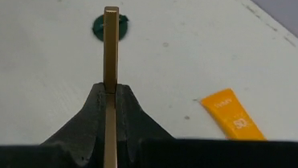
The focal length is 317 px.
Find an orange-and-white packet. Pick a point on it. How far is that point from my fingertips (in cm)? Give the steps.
Where the fingertips would meet: pixel (108, 92), depth ≈ 14.9 cm
Orange-and-white packet: pixel (234, 117), depth ≈ 37.0 cm
Ahead = object depth - fingertip depth = 37.0 - 14.9 = 22.1 cm
Right of the fingertips ≈ 14.4 cm
Down from the fingertips ≈ 6.5 cm
Distance = √(ahead² + right² + down²) = √(22.1² + 14.4² + 6.5²) = 27.2 cm
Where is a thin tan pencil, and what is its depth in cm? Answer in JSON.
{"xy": [110, 48], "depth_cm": 14.1}
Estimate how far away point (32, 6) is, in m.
0.491
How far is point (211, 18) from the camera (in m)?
0.467
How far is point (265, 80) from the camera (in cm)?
40.9
